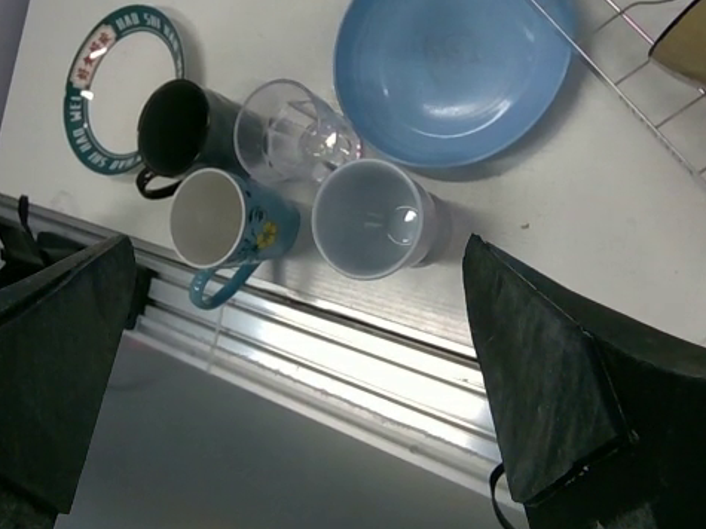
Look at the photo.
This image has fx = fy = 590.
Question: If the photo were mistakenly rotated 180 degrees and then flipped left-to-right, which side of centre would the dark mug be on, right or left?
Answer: Left

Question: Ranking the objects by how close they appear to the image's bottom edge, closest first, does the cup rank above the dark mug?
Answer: Yes

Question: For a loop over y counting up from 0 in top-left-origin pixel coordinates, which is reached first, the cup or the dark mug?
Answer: The dark mug

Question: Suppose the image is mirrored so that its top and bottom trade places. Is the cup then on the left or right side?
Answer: Left

